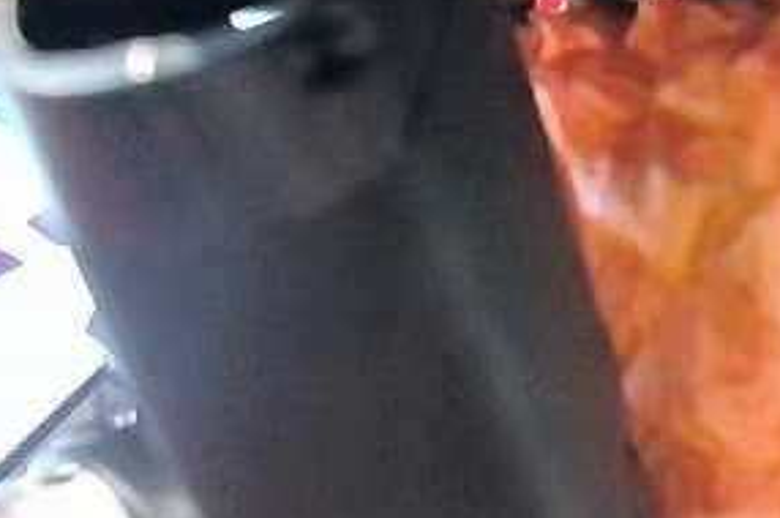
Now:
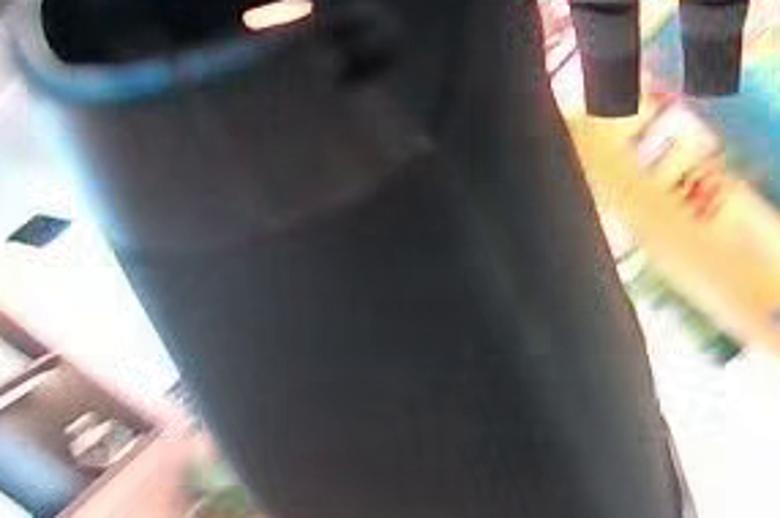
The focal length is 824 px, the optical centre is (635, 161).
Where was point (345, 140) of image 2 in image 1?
on the gripper
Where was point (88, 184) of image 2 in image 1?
on the gripper
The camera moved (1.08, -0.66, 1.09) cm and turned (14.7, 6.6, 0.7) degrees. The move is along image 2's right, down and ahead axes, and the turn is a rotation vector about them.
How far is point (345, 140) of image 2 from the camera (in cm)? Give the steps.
Match in image 1: it moves with the camera, so can't triangulate
Estimated depth ≈ 4.8 cm
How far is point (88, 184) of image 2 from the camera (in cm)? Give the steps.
Match in image 1: it moves with the camera, so can't triangulate
Estimated depth ≈ 5.0 cm
